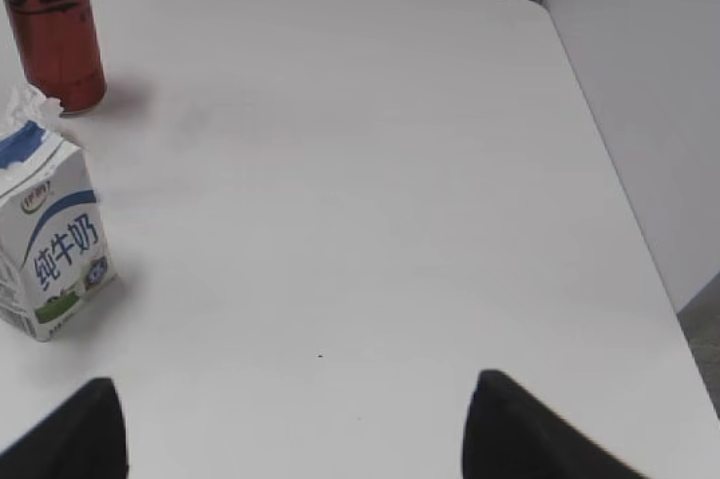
Query: would 0.54 metres of forward travel leave the gripper short of the milk at x=19, y=205
(1) Yes
(2) No
Result: (2) No
Query: Looking at the image, does the milk at x=19, y=205 sit to the right of the end effector?
(1) Yes
(2) No
Result: (2) No
